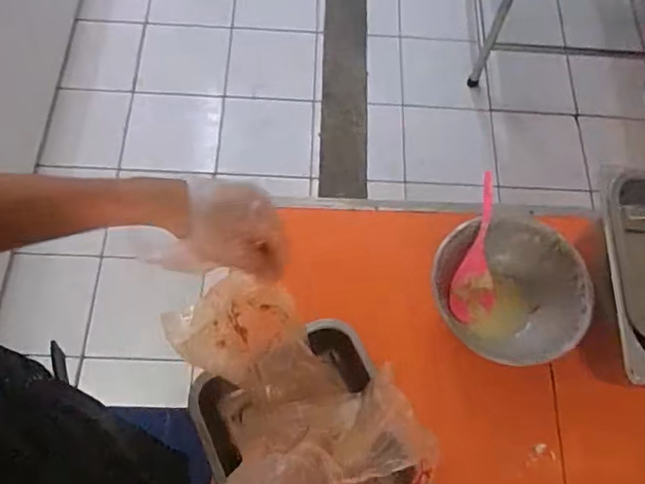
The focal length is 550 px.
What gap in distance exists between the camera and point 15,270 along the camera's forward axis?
5.170 feet

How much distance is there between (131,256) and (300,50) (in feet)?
3.076

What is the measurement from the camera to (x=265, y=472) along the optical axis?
1.430ft

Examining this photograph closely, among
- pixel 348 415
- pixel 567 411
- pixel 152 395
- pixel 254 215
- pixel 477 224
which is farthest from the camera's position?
pixel 152 395

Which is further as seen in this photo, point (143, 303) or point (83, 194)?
point (143, 303)

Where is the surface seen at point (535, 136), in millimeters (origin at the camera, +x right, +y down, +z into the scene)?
(736, -358, 1953)

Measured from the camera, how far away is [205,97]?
1.923m

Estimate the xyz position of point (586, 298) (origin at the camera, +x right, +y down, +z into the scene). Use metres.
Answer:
(0.329, 0.073, 0.687)

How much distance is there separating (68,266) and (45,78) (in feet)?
3.317

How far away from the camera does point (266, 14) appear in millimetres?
2089

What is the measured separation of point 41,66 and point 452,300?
2.099 meters

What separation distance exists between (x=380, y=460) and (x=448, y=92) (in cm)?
165.3

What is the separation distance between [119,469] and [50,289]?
1209mm

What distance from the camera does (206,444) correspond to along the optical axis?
0.564 metres

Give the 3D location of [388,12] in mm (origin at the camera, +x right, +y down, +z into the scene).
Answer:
(242, -848, 2154)

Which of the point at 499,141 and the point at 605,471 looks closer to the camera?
the point at 605,471

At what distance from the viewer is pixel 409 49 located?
2.067 meters

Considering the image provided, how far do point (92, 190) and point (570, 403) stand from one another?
0.703m

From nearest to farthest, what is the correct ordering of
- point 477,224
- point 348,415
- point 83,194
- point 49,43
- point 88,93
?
point 83,194 < point 348,415 < point 477,224 < point 88,93 < point 49,43

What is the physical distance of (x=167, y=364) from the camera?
1478mm

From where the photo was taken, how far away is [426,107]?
1961 mm

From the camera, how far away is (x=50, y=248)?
5.288 ft

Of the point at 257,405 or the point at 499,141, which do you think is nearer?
the point at 257,405
